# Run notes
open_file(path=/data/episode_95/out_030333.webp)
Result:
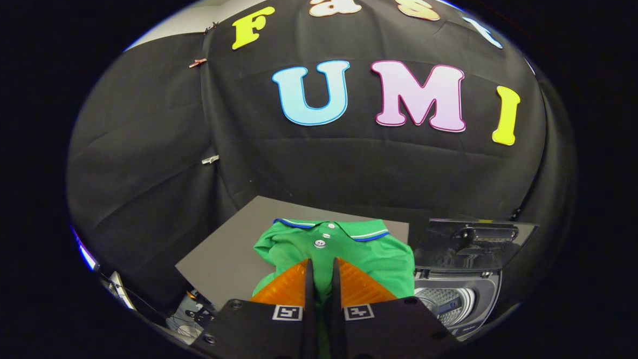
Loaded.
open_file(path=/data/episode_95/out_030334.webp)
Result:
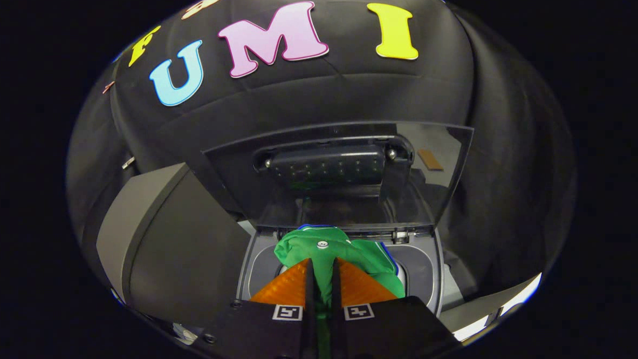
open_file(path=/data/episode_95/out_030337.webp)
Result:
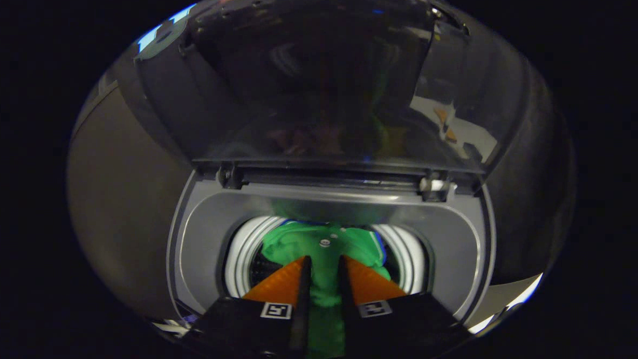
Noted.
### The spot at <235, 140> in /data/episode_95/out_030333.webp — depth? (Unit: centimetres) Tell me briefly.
Somewhere near 91.3 cm.

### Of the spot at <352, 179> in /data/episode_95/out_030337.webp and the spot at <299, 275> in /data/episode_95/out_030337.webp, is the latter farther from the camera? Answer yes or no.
No.

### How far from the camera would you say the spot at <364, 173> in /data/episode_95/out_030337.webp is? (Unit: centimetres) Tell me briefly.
About 20.2 cm from the camera.

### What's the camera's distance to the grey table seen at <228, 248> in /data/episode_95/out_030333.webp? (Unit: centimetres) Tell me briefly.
It's 30.4 cm away.

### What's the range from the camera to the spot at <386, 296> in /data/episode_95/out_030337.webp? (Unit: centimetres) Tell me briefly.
7.5 cm or so.

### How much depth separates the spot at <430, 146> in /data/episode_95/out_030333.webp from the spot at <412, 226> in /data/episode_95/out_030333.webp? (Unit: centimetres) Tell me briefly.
The gap is 25.4 cm.

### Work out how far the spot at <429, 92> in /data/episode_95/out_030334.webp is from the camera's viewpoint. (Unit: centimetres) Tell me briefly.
51.3 cm or so.

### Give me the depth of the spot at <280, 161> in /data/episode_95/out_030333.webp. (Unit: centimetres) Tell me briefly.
Roughly 88.4 cm from the viewpoint.

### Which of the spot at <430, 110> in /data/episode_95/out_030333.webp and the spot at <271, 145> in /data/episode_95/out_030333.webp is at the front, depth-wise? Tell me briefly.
The spot at <430, 110> in /data/episode_95/out_030333.webp is closer.

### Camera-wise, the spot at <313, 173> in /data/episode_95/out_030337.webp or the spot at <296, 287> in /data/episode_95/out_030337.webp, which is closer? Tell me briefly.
The spot at <296, 287> in /data/episode_95/out_030337.webp is closer.

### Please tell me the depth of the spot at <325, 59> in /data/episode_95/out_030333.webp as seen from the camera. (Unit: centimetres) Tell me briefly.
The depth is 53.0 cm.

